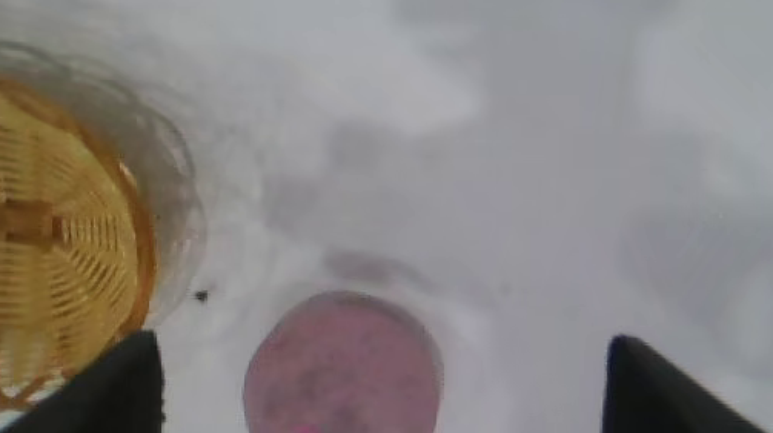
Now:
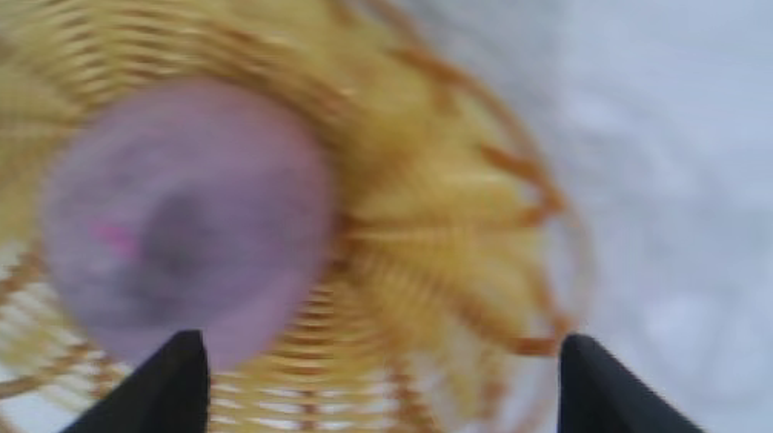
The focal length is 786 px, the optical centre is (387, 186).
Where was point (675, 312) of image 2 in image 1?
[314, 211]
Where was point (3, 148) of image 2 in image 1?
out of view
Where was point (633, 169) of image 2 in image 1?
[246, 122]
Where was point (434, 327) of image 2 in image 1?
[123, 267]
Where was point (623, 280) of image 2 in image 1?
[271, 201]
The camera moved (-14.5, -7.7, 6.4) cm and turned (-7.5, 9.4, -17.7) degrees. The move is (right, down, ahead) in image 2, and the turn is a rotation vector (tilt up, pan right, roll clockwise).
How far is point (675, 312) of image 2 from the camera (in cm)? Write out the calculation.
In image 1: (314, 211)
Lens distortion: small
Corrected for the turn = (314, 211) rotated by (7.5, -9.4, 17.7) degrees = (194, 64)
Disparity in x = 194 - 675 = -481 px
Pixels from centre = 194 - 387 = -193 px
Depth = (focal length × move right - pixels from centre × move ahead) / disparity = (786 × (-14.5) - (-193) × 6.4) / (-481) = (-11397 - (-1235.2)) / (-481) = -10161.8 / (-481) = 21.1 cm
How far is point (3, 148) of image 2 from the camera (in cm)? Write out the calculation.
In image 1: out of view, so can't triangulate
Depth ≈ 19.5 cm
